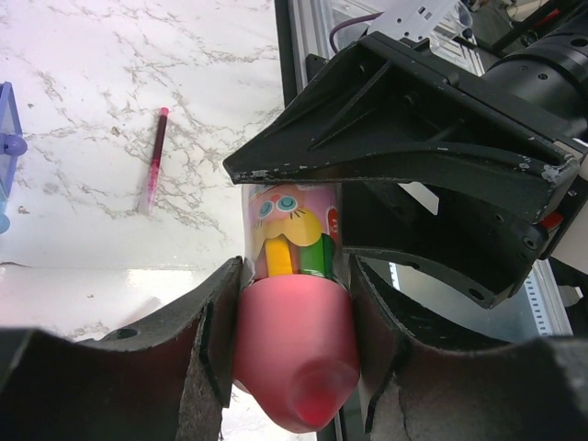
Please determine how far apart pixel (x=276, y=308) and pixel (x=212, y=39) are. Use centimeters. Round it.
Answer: 53cm.
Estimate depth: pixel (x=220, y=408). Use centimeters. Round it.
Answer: 11cm.
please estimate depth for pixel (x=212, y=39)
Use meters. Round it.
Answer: 0.53m.
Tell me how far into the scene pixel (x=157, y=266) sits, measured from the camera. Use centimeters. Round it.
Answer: 38cm.
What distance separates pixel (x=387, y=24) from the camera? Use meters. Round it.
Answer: 0.45m.
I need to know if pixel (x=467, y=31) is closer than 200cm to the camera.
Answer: Yep.
